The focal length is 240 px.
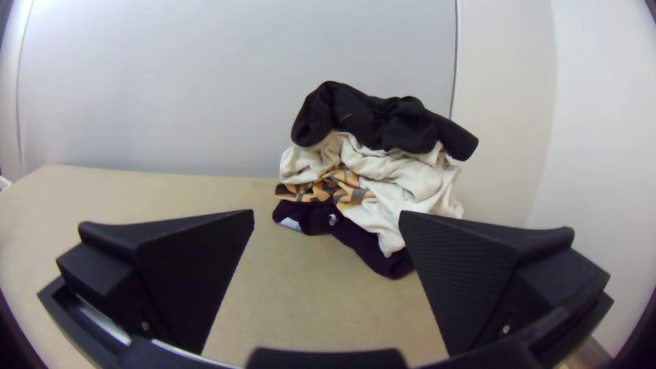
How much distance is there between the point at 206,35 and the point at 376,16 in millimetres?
460

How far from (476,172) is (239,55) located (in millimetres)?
914

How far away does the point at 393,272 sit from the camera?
256 millimetres

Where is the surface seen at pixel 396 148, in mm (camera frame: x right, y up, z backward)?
(82, 10, -276)

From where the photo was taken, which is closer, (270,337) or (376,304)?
(270,337)

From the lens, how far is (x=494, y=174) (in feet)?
2.735

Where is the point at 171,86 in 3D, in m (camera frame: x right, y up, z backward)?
(-0.411, 0.184, -0.492)

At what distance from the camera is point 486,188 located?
841mm

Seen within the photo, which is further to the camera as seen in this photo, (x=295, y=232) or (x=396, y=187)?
(x=295, y=232)

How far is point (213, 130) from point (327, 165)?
0.377 metres

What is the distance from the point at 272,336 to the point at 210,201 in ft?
1.017

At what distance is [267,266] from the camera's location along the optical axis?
26.7 centimetres

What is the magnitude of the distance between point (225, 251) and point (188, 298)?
2.6 centimetres

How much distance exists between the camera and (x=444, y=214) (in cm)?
25.9

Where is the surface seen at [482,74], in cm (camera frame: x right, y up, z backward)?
(56.5, 30.1, -68.8)

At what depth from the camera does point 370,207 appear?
283 millimetres

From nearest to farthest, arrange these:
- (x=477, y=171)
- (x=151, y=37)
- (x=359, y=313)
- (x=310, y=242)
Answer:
1. (x=359, y=313)
2. (x=310, y=242)
3. (x=151, y=37)
4. (x=477, y=171)

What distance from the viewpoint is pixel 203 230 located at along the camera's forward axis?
0.065 m

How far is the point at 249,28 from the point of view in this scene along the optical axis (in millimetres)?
505

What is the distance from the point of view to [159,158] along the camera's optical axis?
1.722 feet

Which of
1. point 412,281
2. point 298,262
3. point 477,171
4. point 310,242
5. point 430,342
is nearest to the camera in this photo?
point 430,342

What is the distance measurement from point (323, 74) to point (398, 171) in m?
0.391

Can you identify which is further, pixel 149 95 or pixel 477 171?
pixel 477 171
